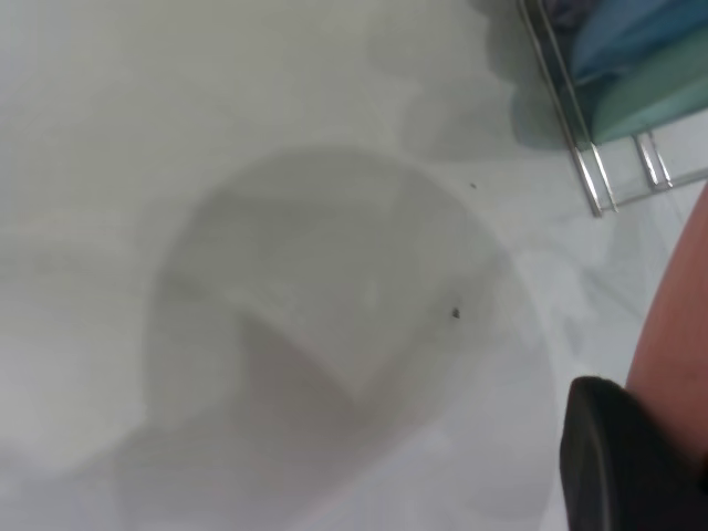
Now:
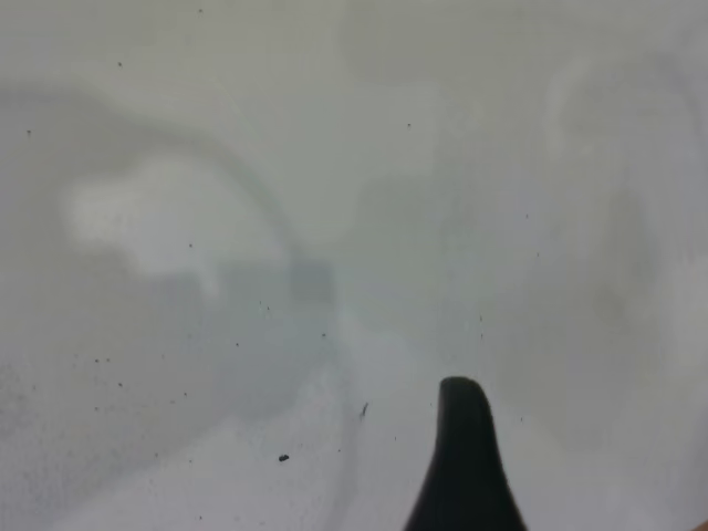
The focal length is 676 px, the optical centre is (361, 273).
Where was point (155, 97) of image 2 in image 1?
out of view
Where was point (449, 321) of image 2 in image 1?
out of view
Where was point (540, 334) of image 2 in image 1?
out of view
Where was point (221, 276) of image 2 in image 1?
out of view
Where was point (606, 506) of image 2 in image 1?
out of view
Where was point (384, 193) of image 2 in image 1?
out of view
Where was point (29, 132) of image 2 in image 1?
out of view
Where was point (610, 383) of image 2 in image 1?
out of view
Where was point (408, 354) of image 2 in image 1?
out of view
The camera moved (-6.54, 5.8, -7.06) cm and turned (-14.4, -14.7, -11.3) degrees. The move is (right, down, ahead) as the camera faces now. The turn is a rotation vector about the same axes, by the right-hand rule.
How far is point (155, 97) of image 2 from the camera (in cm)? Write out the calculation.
In image 1: out of view, so can't triangulate
Depth ≈ 21.6 cm
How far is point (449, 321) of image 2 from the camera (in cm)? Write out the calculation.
In image 1: out of view, so can't triangulate
Depth ≈ 28.0 cm
